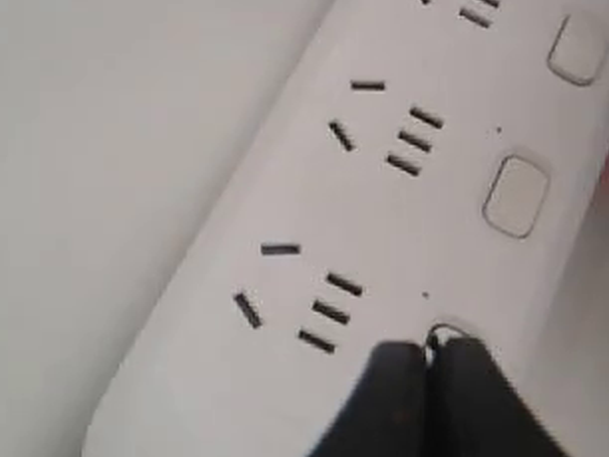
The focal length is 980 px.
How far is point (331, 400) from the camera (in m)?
0.198
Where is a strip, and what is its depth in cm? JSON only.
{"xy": [307, 183], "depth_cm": 21.5}
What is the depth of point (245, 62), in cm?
25.8
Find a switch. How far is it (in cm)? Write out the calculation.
Pixel: (520, 197)
Opposite edges: (492, 187), (540, 206)
Size in pixels = √((540 - 492)² + (206 - 187)²) = 52 px
True size ≈ 1.2 cm
Distance = focal length · true size / size in pixels = 980 · 1.2 / 52 = 22.6 cm
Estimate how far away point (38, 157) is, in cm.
23.6
